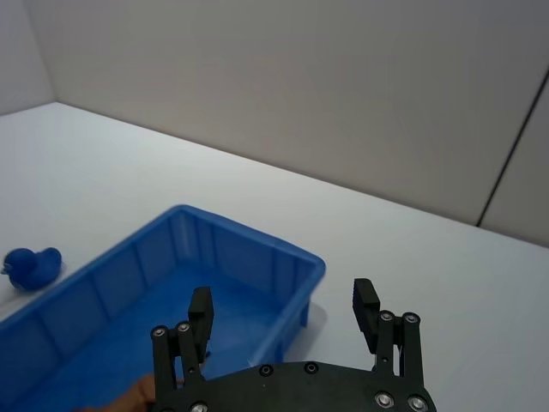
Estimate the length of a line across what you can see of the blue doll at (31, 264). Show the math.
Real span ≈ 4.4 cm
Opposite edges: (31, 250), (31, 292)
Span in the image = 292 − 250 = 42 px
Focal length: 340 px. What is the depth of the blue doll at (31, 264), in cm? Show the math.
Depth = focal length × real span / span in the image = 340 × 4.4 / 42 = 35.6 cm
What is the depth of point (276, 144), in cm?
57.7
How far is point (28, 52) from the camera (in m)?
0.754
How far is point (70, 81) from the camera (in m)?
0.787
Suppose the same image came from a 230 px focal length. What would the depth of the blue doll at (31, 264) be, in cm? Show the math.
Depth = focal length × real span / span in the image = 230 × 4.4 / 42 = 24.1 cm
